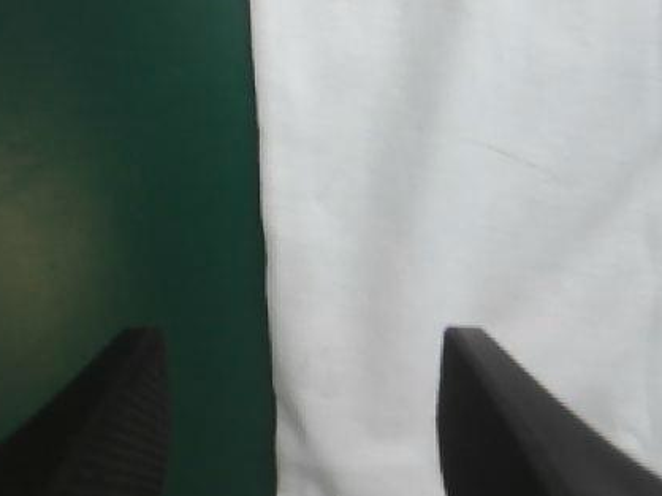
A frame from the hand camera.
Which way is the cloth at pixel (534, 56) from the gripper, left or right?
right

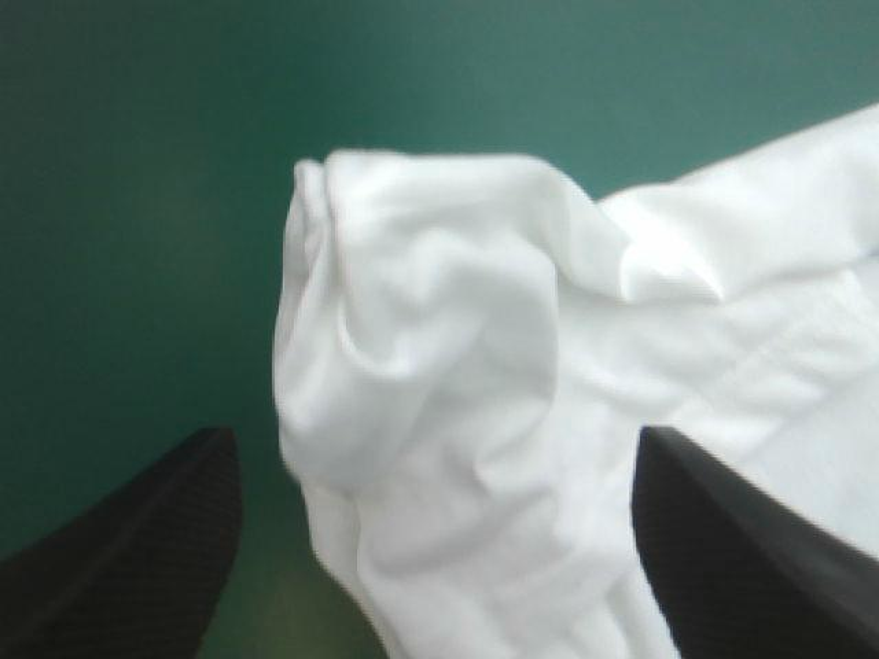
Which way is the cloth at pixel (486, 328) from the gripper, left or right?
right

